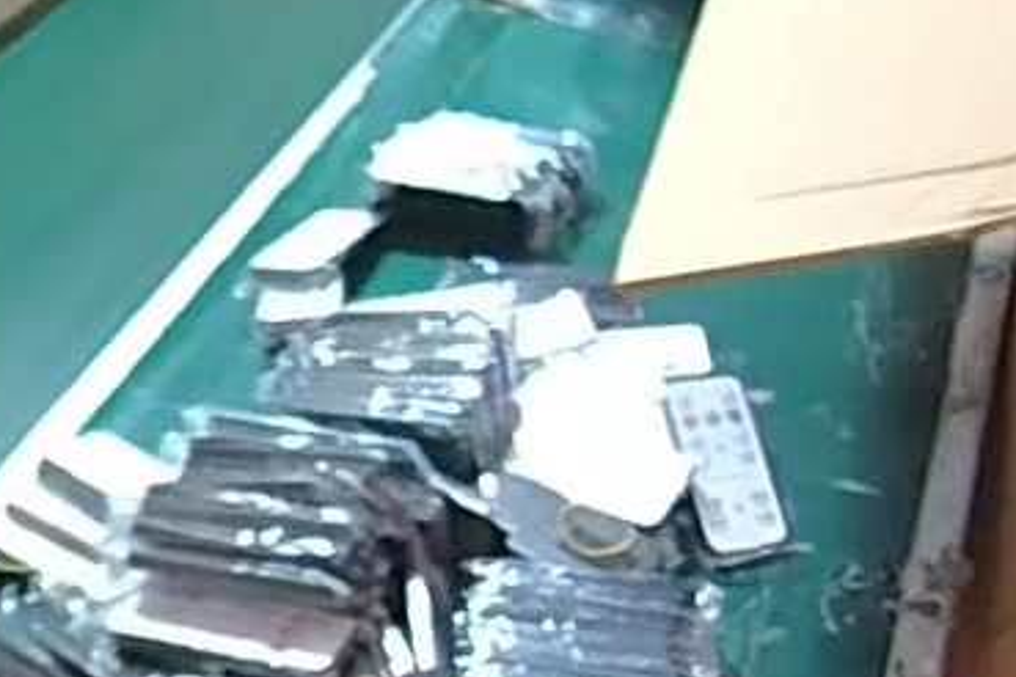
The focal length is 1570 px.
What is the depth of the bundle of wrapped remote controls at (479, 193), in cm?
86.1
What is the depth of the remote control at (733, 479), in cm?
70.3
